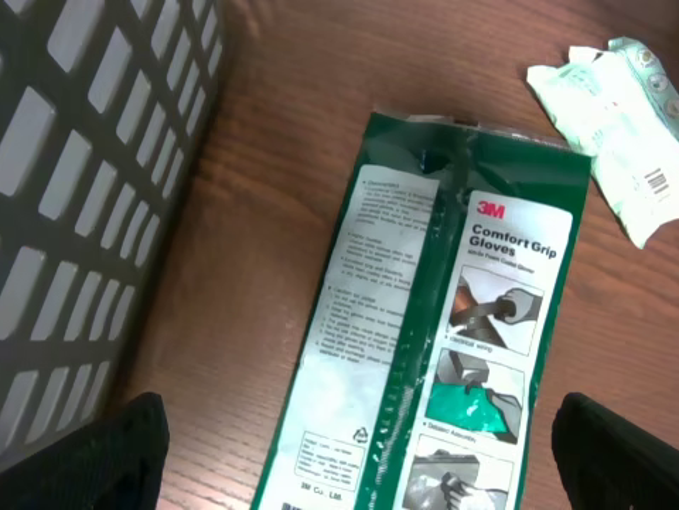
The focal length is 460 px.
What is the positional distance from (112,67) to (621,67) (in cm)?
28.8

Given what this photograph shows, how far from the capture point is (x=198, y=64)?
0.224 meters

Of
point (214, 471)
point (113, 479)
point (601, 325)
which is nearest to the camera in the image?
point (113, 479)

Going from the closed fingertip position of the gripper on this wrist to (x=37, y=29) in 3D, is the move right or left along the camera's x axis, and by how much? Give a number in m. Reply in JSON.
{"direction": "left", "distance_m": 0.073}

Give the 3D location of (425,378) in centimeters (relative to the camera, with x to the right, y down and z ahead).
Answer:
(4.7, 6.7, 24.8)

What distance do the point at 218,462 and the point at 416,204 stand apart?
0.182 metres

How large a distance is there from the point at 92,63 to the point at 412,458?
22.2cm

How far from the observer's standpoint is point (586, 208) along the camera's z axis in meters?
0.291

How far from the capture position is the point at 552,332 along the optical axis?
0.837ft

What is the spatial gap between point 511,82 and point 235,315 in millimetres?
238

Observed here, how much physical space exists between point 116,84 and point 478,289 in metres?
0.197

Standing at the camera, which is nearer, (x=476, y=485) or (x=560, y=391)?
(x=476, y=485)

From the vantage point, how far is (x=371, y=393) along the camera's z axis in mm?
250

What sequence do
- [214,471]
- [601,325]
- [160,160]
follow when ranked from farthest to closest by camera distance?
[601,325], [214,471], [160,160]

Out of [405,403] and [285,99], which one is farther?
[285,99]

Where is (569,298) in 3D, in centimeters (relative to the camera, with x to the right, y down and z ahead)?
(14.2, 2.7, 27.8)

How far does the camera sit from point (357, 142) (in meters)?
0.297

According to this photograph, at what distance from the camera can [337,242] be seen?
0.273 metres

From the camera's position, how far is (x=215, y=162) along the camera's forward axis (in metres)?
0.291

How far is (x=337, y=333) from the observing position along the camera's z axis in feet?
0.848

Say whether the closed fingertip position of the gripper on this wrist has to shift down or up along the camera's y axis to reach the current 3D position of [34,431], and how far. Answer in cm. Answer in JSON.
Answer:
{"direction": "down", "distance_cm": 2.7}

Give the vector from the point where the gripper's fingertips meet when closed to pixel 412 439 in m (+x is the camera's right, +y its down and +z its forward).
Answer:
(0.036, 0.064, 0.146)

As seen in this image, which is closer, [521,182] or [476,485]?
[476,485]

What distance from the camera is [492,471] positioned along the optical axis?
0.234 metres

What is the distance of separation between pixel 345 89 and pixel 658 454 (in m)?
0.280

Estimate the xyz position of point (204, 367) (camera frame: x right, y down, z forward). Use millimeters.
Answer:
(-77, 64, 264)

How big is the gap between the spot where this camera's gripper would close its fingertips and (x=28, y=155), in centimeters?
10.2
